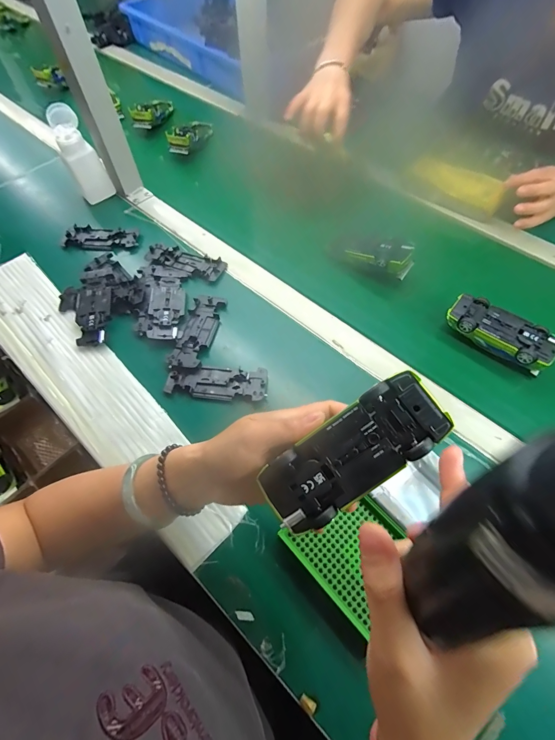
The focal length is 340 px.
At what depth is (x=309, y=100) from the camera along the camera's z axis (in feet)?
1.69

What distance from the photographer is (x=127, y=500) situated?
292 millimetres

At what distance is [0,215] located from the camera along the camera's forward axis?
0.60m

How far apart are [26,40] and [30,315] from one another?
43.84 inches

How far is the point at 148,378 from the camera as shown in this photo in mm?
482

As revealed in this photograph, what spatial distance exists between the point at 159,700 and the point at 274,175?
820 millimetres

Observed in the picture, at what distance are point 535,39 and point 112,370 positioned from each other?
0.95 metres

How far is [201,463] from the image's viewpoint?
255mm

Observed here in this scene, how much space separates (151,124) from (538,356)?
0.82m

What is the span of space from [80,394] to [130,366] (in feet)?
0.25

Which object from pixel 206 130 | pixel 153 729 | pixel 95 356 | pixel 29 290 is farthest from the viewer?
pixel 206 130

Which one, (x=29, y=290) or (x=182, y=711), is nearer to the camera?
(x=182, y=711)

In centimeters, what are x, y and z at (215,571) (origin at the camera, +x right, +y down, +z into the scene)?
(-6.1, 19.8, 33.6)

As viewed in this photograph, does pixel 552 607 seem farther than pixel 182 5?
No

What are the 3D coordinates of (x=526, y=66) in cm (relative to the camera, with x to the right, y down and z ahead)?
(48.6, -59.2, 66.8)

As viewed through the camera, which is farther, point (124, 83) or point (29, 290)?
point (124, 83)

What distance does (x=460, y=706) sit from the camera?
14.6cm

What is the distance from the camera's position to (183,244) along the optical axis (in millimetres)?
548

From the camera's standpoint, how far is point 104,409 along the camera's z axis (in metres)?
0.42

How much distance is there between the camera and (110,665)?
0.644 ft

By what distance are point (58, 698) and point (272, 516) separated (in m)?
0.21

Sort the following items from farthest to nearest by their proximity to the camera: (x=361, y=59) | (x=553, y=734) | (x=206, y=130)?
(x=361, y=59)
(x=206, y=130)
(x=553, y=734)

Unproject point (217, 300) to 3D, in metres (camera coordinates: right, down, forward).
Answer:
(-0.087, -0.099, 0.493)
